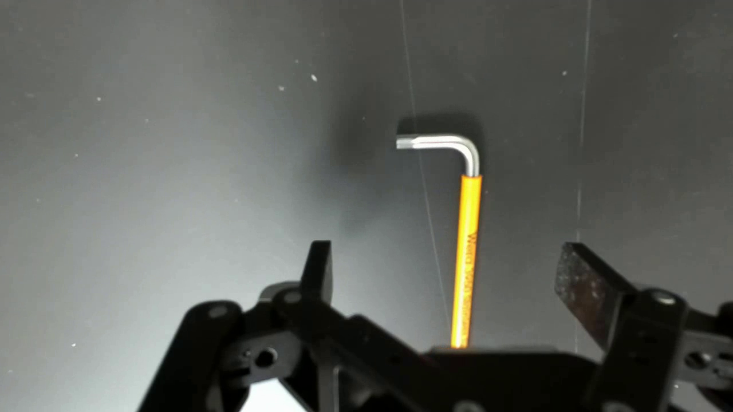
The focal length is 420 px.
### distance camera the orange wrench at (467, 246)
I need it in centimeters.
About 18 cm

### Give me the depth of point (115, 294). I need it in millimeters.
About 190 mm

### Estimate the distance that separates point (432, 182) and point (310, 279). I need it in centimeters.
About 7 cm

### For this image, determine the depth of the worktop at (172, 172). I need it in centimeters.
About 17 cm

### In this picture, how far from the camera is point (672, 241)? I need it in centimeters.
About 19 cm

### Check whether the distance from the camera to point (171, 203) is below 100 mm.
No

